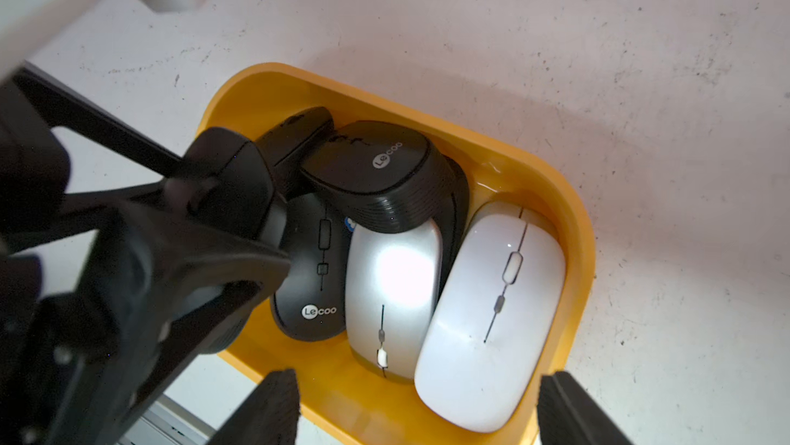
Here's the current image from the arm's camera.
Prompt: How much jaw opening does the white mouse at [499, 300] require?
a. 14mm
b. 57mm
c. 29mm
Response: b

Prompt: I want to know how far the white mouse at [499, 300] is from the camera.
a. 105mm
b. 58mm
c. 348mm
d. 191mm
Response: d

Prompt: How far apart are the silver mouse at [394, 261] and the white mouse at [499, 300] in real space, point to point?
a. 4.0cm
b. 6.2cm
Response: b

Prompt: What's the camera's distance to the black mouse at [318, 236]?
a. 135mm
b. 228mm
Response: b

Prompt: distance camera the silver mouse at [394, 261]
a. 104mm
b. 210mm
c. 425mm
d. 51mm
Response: b

